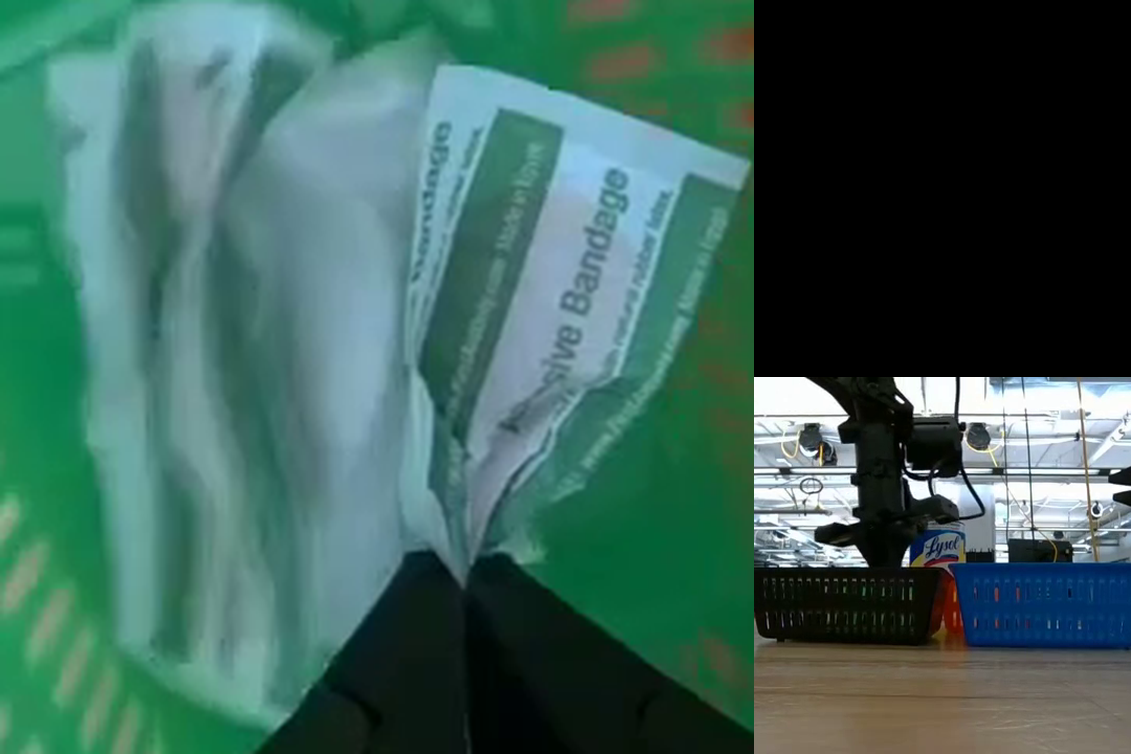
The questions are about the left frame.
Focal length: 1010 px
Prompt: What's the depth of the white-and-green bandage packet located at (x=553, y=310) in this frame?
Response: 0.109 meters

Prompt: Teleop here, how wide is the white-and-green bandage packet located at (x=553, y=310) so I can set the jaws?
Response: 0.029 meters

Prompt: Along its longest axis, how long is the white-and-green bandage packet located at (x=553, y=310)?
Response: 0.049 meters

